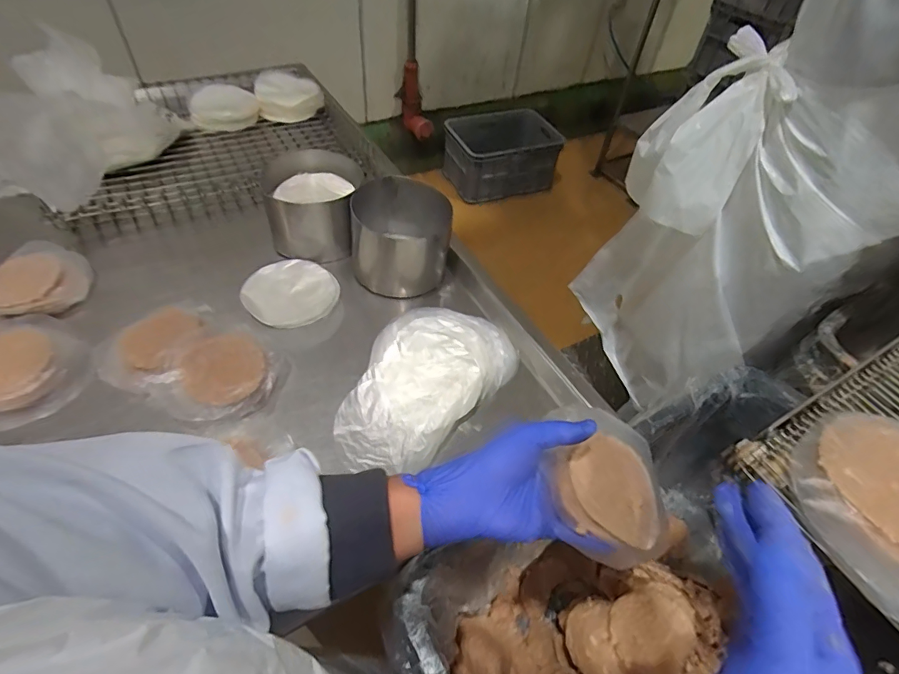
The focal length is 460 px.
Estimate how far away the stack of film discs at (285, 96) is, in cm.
97.4
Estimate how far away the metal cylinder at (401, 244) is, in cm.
67.8
